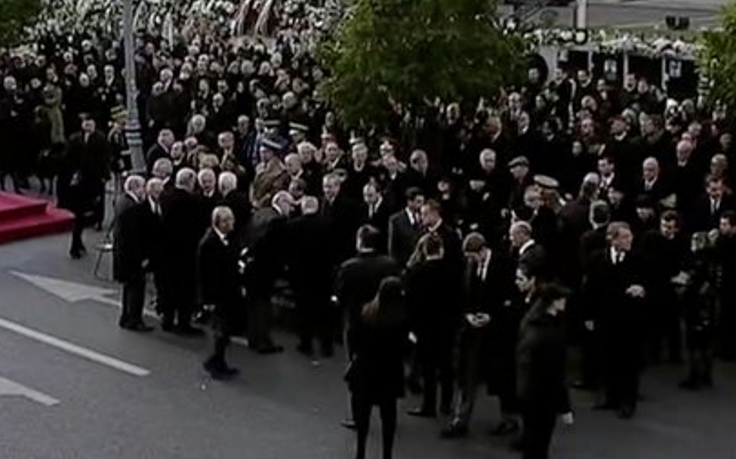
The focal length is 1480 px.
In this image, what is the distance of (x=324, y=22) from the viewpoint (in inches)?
1031

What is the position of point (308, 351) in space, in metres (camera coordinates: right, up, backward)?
(-0.50, -1.01, -12.35)

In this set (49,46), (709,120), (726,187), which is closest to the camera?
(726,187)

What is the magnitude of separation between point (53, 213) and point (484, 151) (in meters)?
6.16

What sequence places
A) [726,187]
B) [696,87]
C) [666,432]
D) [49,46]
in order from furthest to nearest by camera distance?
[49,46], [696,87], [726,187], [666,432]

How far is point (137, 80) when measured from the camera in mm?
21878

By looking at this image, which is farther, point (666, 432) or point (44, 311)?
point (44, 311)

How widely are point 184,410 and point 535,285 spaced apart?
2.94m

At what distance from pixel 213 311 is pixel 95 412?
164 centimetres

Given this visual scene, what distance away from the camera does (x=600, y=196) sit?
11982 millimetres

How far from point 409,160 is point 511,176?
1083mm

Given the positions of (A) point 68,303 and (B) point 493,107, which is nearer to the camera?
(A) point 68,303

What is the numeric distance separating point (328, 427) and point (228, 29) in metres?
18.6

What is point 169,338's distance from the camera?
42.1 ft

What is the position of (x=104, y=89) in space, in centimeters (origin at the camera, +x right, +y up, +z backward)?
(-384, 204, -2134)

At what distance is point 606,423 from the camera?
10.5 meters

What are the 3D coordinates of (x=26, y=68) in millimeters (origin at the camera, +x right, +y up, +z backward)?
(-5204, 2462, -22224)

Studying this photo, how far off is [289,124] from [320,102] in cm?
49

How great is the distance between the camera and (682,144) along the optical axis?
1360 cm

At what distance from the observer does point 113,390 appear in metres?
11.4

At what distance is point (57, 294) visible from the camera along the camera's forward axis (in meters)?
14.4

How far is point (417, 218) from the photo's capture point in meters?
11.7

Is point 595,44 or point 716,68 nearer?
point 716,68
